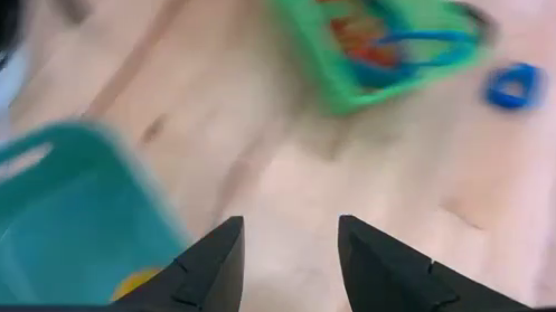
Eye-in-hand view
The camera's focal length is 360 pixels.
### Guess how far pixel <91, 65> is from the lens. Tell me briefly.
Estimated at 257 millimeters.

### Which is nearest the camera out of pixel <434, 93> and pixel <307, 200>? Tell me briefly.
It's pixel <307, 200>.

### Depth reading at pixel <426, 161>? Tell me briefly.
Depth: 293 millimeters.

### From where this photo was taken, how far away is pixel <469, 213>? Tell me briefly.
About 286 millimeters.

